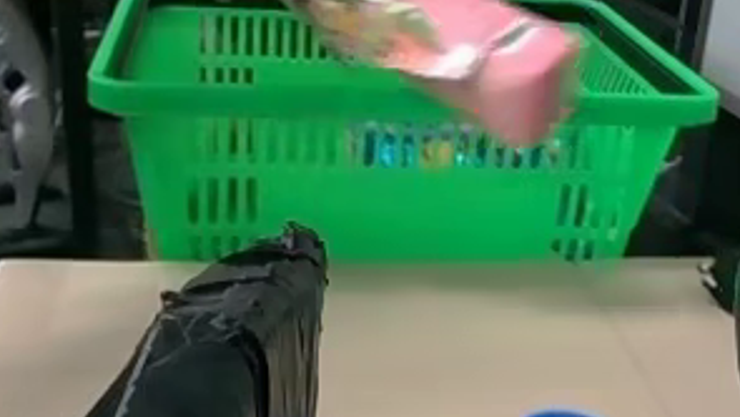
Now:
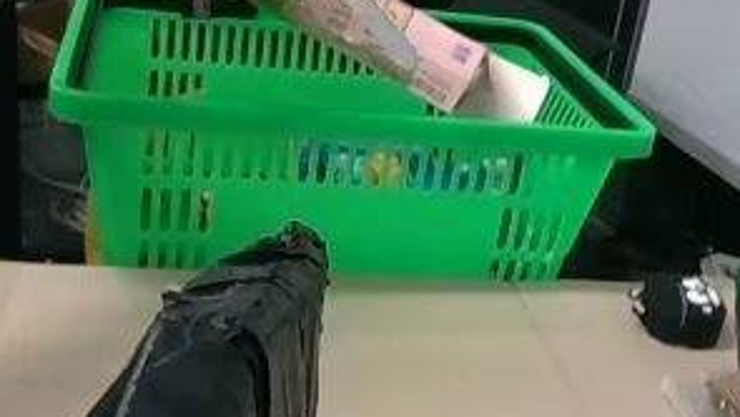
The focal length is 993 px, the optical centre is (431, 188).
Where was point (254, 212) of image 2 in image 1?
[305, 201]
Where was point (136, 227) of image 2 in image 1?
[186, 220]
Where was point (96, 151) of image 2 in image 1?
[141, 144]
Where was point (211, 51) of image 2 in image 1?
[261, 45]
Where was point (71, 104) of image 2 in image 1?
[112, 94]
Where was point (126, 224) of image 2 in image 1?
[176, 218]
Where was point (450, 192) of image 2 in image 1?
[504, 169]
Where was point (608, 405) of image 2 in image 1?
[679, 383]
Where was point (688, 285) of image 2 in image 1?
out of view
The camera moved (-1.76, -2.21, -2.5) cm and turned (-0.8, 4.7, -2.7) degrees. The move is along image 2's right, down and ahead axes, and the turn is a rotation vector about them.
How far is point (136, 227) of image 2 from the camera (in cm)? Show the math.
Match in image 1: (186, 220)
Lens distortion: small
Corrected for the turn = (186, 220) rotated by (0.8, -4.7, 2.7) degrees = (97, 193)
Disparity in x = 97 − 136 = -39 px
Pixels from centre = 97 − 431 = -334 px
Depth = (focal length × move right − pixels from centre × move ahead) / disparity = (993 × (-1.76) − (-334) × (-2.5)) / (-39) = (-1747.68 − 835) / (-39) = -2582.68 / (-39) = 66.2 cm
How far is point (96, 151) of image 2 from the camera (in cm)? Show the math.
Match in image 1: (141, 144)
Lens distortion: small
Corrected for the turn = (141, 144) rotated by (0.8, -4.7, 2.7) degrees = (53, 113)
Disparity in x = 53 − 96 = -43 px
Pixels from centre = 53 − 431 = -378 px
Depth = (focal length × move right − pixels from centre × move ahead) / disparity = (993 × (-1.76) − (-378) × (-2.5)) / (-43) = (-1747.68 − 945) / (-43) = -2692.68 / (-43) = 62.6 cm
